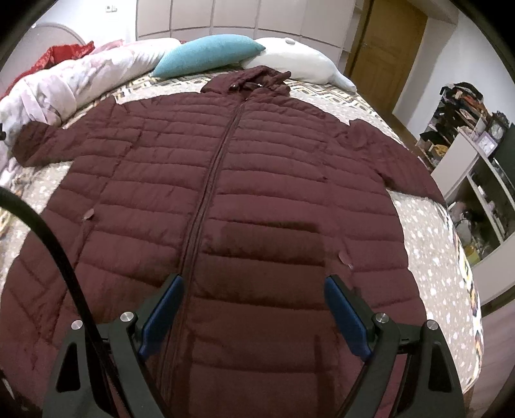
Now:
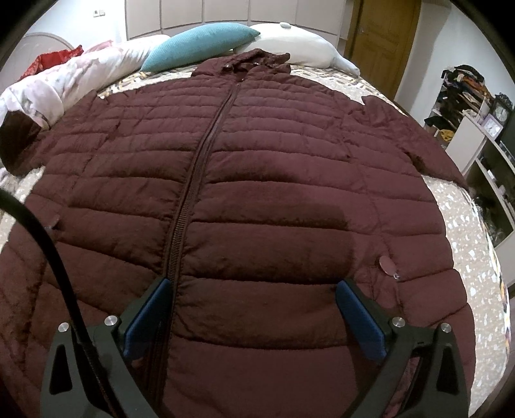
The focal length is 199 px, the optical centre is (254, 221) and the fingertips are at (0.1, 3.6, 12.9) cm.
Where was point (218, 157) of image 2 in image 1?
[226, 174]
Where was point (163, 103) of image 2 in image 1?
[178, 119]
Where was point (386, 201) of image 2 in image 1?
[349, 213]
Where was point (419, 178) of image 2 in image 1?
[386, 196]
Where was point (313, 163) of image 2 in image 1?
[295, 183]
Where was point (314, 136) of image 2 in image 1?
[300, 159]
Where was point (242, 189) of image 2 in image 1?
[243, 200]
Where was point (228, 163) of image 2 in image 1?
[233, 179]
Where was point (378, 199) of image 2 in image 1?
[342, 211]
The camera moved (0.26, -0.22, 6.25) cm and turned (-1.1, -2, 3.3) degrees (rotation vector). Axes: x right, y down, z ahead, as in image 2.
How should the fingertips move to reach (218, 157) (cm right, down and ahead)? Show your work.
Match in image 1: (226, 174)
Lens distortion: too large to triangulate
Estimated depth: about 16.1 cm
Right of the camera: about -3.1 cm
Down from the camera: about -5.5 cm
From the fingertips = (right, down, depth) - fingertips = (-3.1, -5.5, 16.1) - (0.1, 3.6, 12.9) = (-3.2, -9.1, 3.2) cm
If I closed now, would that point be between the fingertips? no
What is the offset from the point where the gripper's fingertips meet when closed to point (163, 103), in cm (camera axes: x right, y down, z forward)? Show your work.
Match in image 1: (178, 119)
Lens distortion: too large to triangulate
Estimated depth: about 23.0 cm
Right of the camera: about -13.2 cm
Down from the camera: about -17.3 cm
From the fingertips = (right, down, depth) - fingertips = (-13.2, -17.3, 23.0) - (0.1, 3.6, 12.9) = (-13.3, -20.9, 10.1) cm
If I closed now, would that point be between the fingertips? no
